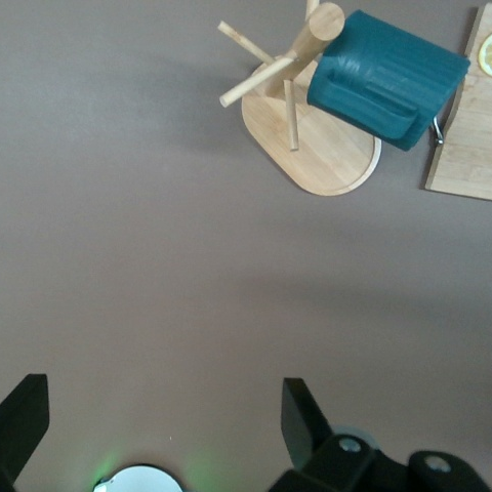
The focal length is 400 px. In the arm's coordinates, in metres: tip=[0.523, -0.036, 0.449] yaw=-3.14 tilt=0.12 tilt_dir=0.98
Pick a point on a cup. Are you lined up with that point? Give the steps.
Cup: at (387, 77)
Where the gripper would land: (204, 234)
Offset right in the image ≈ 0.147 m
Offset up in the image ≈ 0.161 m
Image right, in the arm's axes = (cos(yaw), sin(yaw)) = (cos(-3.14), sin(-3.14)) = (-1.000, -0.002)
Image up, in the arm's axes = (-sin(yaw), cos(yaw)) = (0.002, -1.000)
Move = offset right * image right + offset up * image up = 0.147 * (-1.000, -0.002) + 0.161 * (0.002, -1.000) = (-0.147, -0.161) m
Goal = tip + move = (0.523, -0.036) + (-0.147, -0.161) = (0.376, -0.197) m
Length of the move = sqrt((-0.147)^2 + (-0.161)^2) = 0.218 m
Lined up (within 0.02 m)? 0.218 >= 0.02, so no
